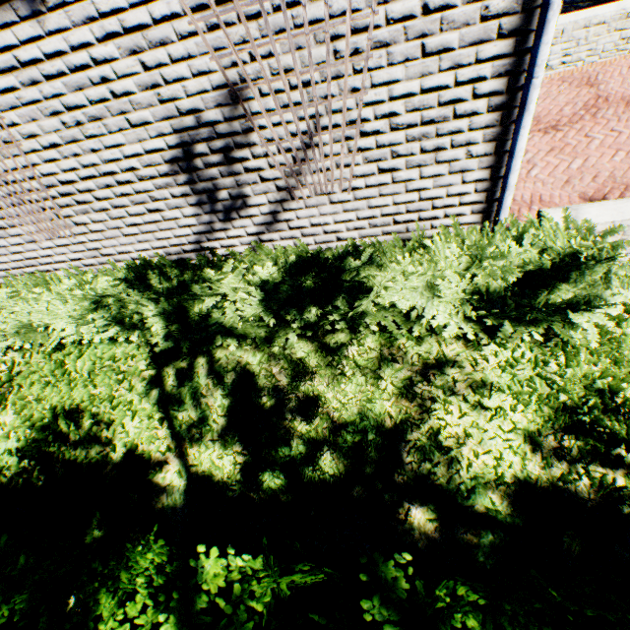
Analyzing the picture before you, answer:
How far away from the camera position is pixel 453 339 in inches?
133

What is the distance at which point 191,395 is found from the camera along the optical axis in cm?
343

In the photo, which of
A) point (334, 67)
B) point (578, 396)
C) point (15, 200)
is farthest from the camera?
point (15, 200)

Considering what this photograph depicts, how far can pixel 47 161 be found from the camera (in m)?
3.22

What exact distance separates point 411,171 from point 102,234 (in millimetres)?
3640

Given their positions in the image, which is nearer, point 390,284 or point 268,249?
point 390,284

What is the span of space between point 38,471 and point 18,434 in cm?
74

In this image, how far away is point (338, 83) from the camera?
2514 millimetres

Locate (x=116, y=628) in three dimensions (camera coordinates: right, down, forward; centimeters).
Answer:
(-113, 179, 180)

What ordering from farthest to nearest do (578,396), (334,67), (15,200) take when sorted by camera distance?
(15,200), (578,396), (334,67)

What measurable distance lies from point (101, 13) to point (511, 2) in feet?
9.49

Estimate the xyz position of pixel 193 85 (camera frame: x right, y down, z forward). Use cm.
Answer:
(-101, -190, 261)

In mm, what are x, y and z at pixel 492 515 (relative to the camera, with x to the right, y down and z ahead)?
(1583, 1785, 2807)

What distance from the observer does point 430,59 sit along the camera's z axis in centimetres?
236

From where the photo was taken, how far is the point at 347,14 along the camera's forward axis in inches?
86.3

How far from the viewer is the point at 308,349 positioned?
3535 mm

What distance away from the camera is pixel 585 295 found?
2703 mm

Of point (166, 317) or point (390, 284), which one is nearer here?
point (390, 284)

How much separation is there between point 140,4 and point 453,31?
225 centimetres

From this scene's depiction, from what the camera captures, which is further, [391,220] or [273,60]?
[391,220]

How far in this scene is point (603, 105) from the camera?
535cm

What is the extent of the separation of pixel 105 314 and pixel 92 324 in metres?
0.17

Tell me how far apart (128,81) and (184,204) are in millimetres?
1109
